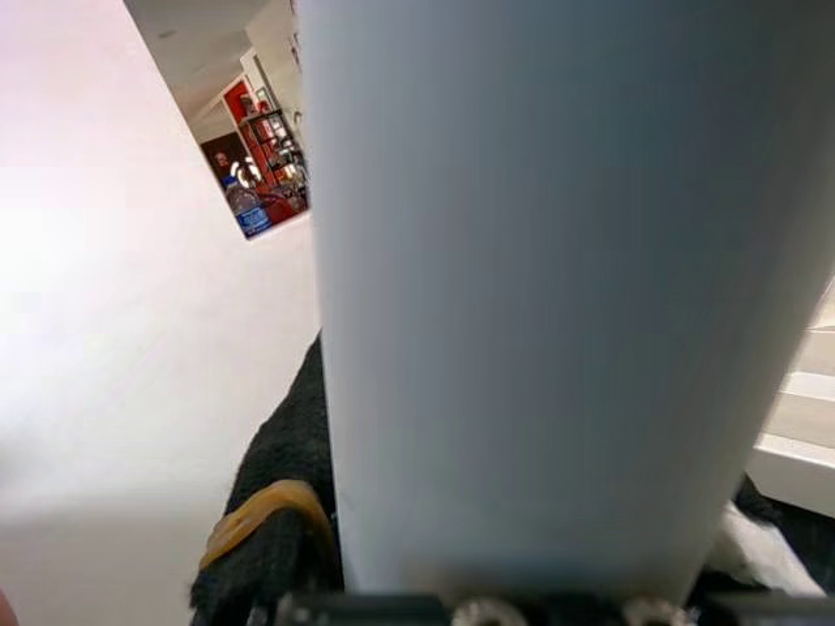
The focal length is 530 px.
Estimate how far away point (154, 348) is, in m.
0.844
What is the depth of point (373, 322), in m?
0.056
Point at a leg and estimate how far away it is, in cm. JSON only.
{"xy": [548, 287], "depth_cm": 4.8}
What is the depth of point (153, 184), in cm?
80.3
